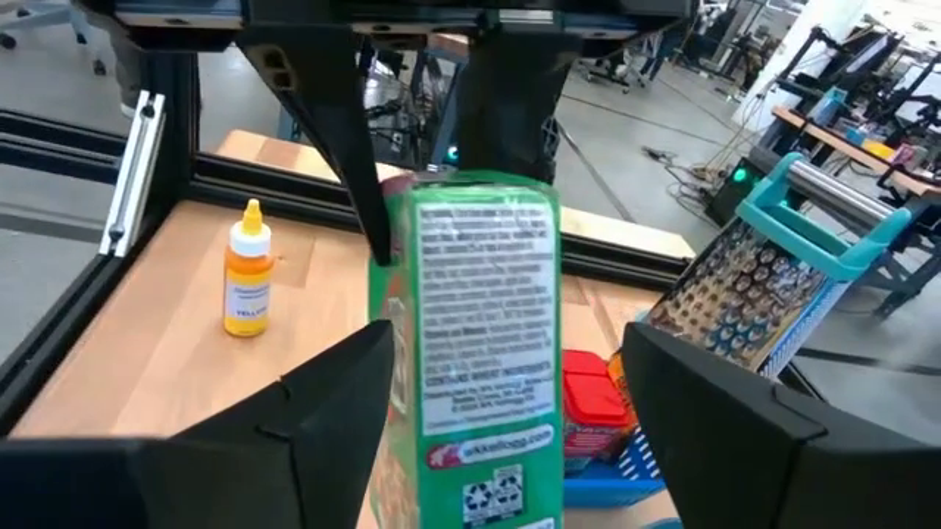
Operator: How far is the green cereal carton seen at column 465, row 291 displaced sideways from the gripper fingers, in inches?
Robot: That's 0.4 inches left.
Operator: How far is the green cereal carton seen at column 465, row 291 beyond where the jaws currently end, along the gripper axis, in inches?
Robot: 0.4 inches along the approach axis.
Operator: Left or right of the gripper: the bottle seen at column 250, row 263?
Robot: Hmm, left.
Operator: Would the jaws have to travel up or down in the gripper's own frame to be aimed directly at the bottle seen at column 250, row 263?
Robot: Shift down.
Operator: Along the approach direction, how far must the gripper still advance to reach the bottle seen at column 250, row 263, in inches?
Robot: It's 9.0 inches.
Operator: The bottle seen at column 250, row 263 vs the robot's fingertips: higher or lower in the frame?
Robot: In the frame, the bottle seen at column 250, row 263 appears higher than the robot's fingertips.
